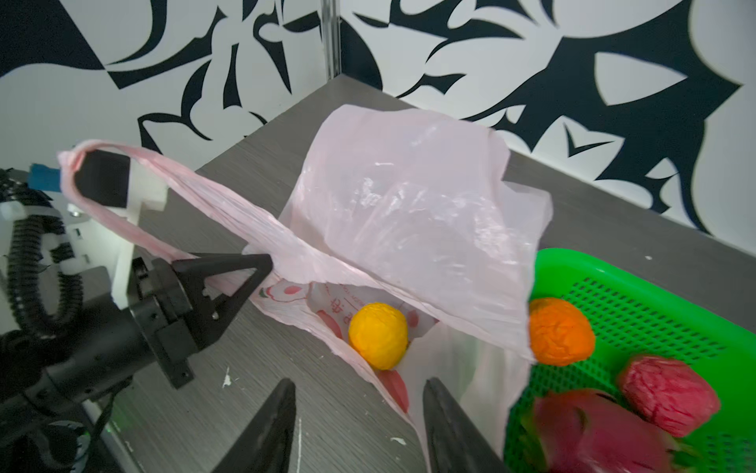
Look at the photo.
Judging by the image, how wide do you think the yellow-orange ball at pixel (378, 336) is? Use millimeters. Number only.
64
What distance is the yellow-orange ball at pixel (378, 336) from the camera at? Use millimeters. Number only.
273
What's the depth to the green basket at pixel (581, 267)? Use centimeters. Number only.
29.6
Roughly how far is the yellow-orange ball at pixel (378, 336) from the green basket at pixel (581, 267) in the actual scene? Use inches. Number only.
9.4
